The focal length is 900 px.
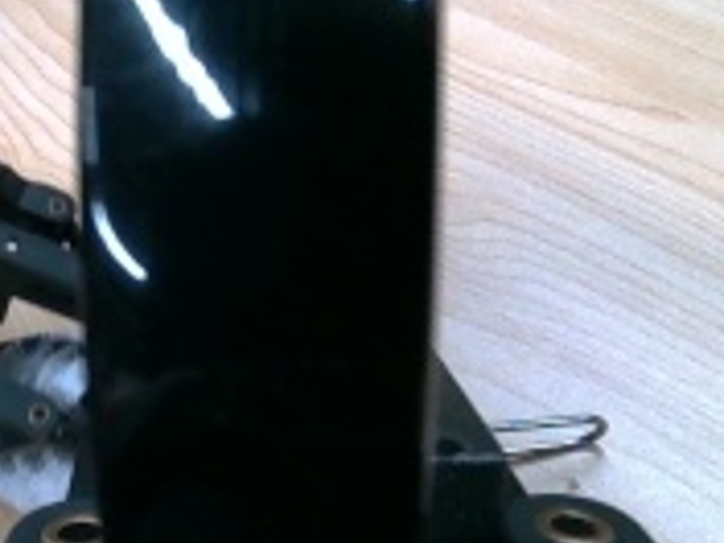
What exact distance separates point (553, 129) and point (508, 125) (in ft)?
0.049

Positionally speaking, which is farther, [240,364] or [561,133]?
[561,133]

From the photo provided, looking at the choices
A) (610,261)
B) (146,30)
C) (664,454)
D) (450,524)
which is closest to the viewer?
(146,30)

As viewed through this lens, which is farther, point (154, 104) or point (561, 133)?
point (561, 133)

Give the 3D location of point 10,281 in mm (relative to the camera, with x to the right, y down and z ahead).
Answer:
(-89, 2, 215)

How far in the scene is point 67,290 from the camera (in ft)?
0.704

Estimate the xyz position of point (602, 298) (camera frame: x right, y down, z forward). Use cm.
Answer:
(6.6, 0.8, 26.9)

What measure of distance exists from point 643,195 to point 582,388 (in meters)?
0.073

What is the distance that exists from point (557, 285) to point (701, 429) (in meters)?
0.057

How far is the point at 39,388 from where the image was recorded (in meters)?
0.202

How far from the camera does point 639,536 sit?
75mm

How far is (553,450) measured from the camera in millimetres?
239

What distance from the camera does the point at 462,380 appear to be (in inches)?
10.12

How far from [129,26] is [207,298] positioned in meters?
0.014

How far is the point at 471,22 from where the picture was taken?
14.22 inches

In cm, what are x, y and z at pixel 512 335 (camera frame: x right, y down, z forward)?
(4.1, 1.8, 26.5)

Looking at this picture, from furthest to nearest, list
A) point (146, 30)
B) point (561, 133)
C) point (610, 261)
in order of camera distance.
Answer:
1. point (561, 133)
2. point (610, 261)
3. point (146, 30)

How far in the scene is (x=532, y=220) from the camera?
11.50 inches

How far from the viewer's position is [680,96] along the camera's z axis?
31.7cm

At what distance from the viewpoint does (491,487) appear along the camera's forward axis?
0.081 m

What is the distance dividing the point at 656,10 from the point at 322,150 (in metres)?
0.332

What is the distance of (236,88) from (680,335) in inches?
9.20

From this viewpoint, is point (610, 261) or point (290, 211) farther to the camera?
point (610, 261)
